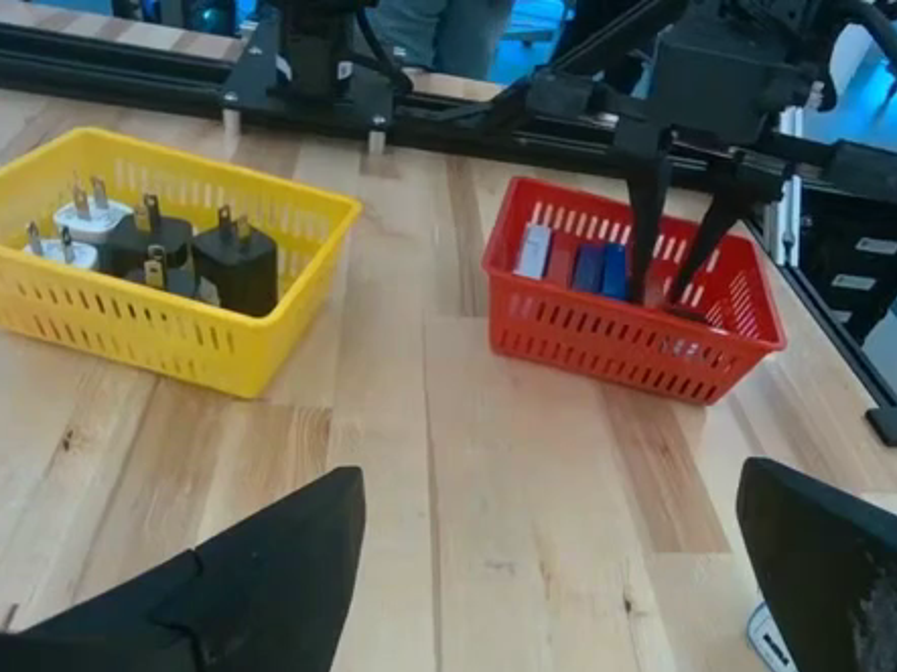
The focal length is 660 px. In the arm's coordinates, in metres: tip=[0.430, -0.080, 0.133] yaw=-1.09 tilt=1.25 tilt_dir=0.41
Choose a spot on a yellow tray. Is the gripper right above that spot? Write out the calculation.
Yellow tray: at (130, 256)
Spot straight below the gripper: below the image
Error right in the image ≈ -0.160 m
Error up in the image ≈ 0.187 m
Image right, in the arm's axes = (cos(yaw), sin(yaw)) = (cos(-1.09), sin(-1.09)) = (0.462, -0.887)
Image up, in the arm's axes = (-sin(yaw), cos(yaw)) = (0.887, 0.462)
Move = error right × image right + error up × image up = -0.160 × (0.462, -0.887) + 0.187 × (0.887, 0.462) = (0.092, 0.228) m
Goal = tip + move = (0.430, -0.080) + (0.092, 0.228) = (0.522, 0.148) m
Length of the move = √(0.092² + 0.228²) = 0.246 m
Lined up (within 0.02 m)? 0.246 ≥ 0.02, so no
